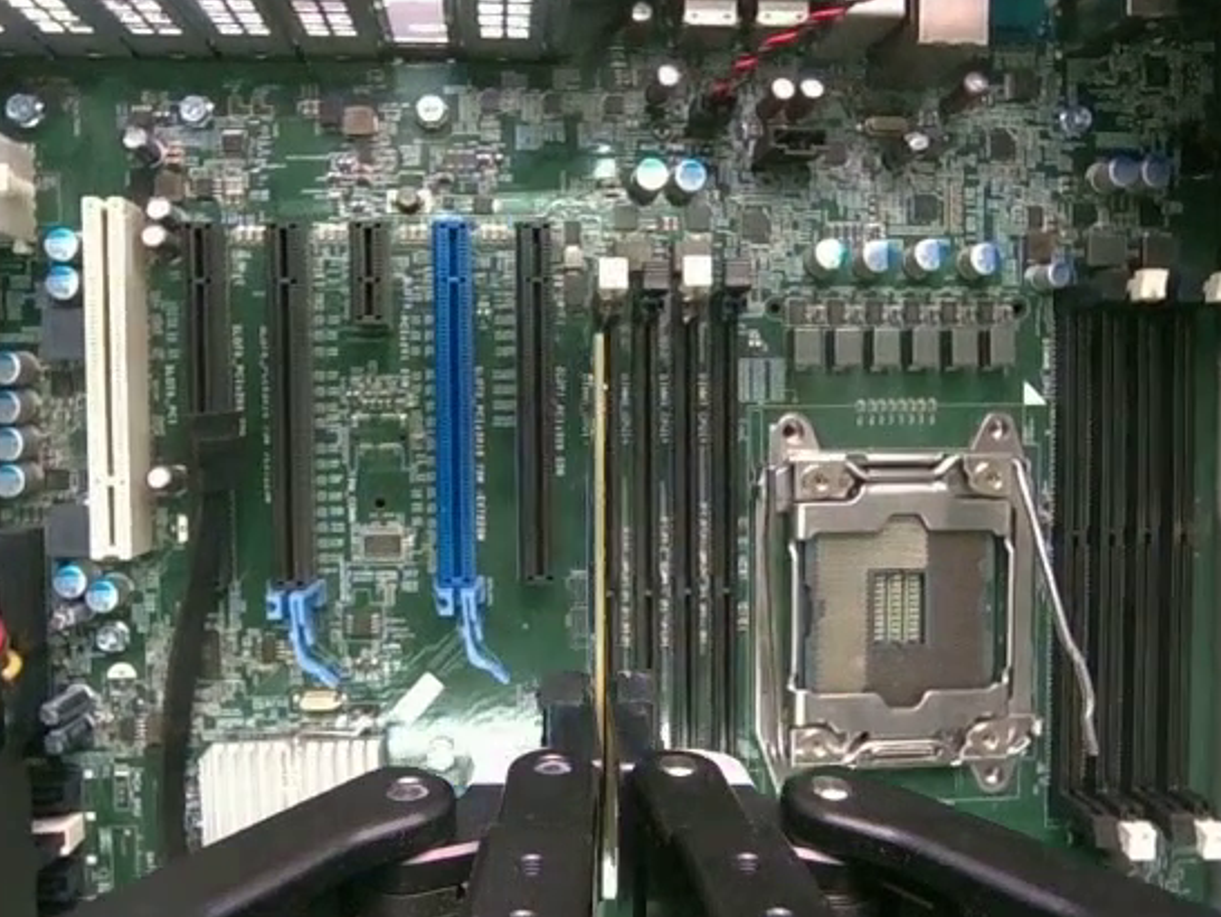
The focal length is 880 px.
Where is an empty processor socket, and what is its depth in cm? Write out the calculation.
Location: (897, 611)
Edges: (896, 452), (896, 766)
Size in the image = 766 − 452 = 314 px
True size ≈ 8.3 cm
Depth = focal length × true size ÷ size in the image = 880 × 8.3 ÷ 314 = 23.3 cm
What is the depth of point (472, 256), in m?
0.223
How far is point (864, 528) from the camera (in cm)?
22.7
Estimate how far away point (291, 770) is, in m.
0.220
